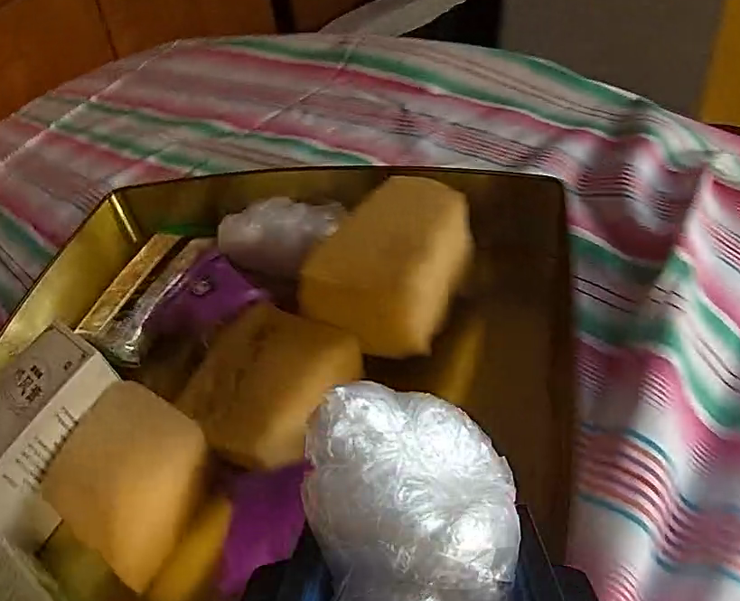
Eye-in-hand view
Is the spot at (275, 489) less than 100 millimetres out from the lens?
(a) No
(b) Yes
(a) No
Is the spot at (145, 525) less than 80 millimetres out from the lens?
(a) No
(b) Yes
(a) No
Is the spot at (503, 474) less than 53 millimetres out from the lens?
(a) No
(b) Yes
(a) No
